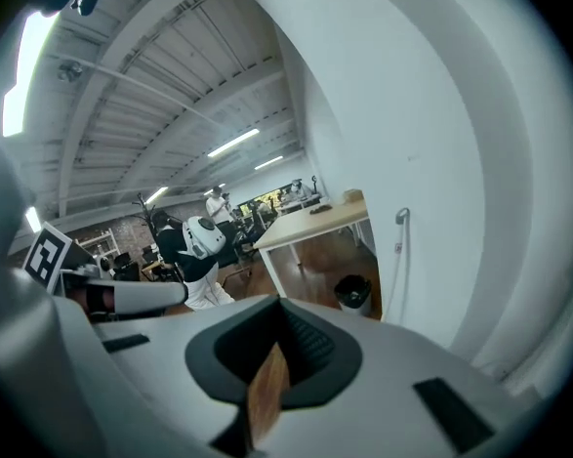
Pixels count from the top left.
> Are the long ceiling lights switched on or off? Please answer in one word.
On
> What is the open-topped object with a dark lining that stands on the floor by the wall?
It is a waste bin.
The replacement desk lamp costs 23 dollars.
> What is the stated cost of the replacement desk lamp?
The replacement desk lamp costs 23 dollars.
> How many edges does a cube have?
Twelve edges
> Kindly provide the distance between the spot near (403,215) and the spot at pixel (338,147). Answer in metres.
1.4 metres
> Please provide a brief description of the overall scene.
The photo is a wide, fisheye view of an indoor workspace with a white wall on the right and a pale ceiling with exposed beams. A light-coloured table stands near the wall on a brown floor, and people and various equipment are visible further back. Parts of a grey and black gripper fill the lower portion of the view.
